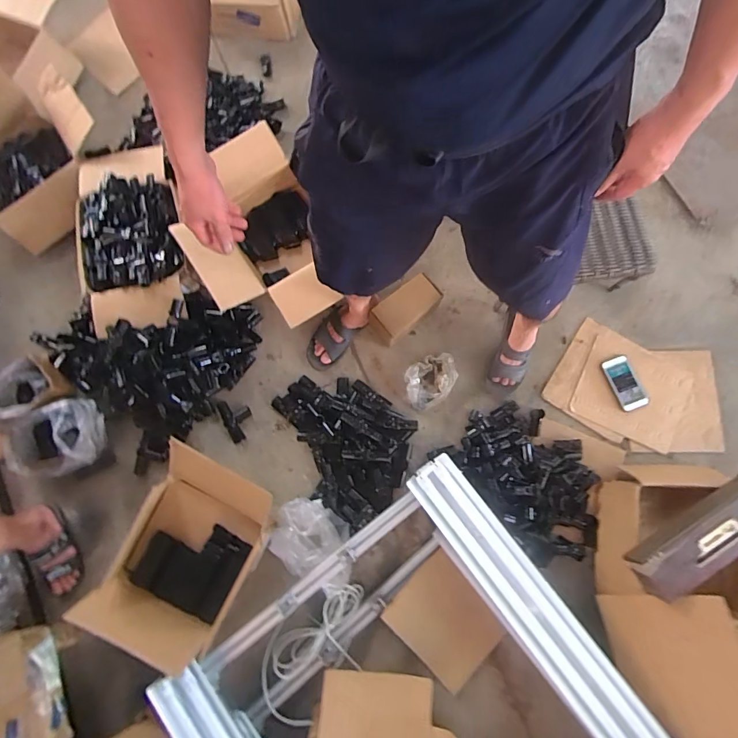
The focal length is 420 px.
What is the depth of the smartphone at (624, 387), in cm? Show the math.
Edges: (611, 358), (637, 409)
Actual size parallel to the image plane ≈ 16.3 cm
Size in the image = √((637 - 611)² + (409 - 358)²) = 57 px
Distance from the camera = focal length · actual size / size in the image = 420 · 16.3 / 57 = 120.1 cm
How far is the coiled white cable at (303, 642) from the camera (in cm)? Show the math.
Edges: (364, 590), (267, 708)
Actual size parallel to the image plane ≈ 41.2 cm
Size in the image = √((364 - 267)² + (708 - 590)²) = 153 px
Distance from the camera = focal length · actual size / size in the image = 420 · 41.2 / 153 = 113.1 cm
